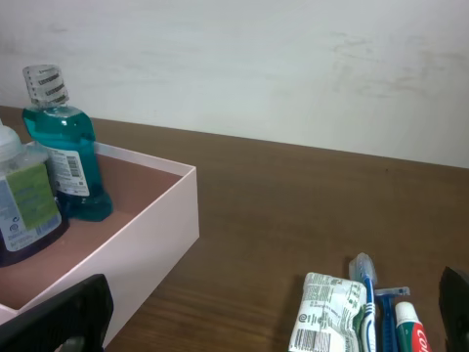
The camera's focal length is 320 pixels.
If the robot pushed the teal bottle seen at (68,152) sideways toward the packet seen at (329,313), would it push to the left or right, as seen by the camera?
Right
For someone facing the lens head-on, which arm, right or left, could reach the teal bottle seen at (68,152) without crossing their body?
Right
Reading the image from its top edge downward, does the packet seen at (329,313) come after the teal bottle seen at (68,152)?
Yes
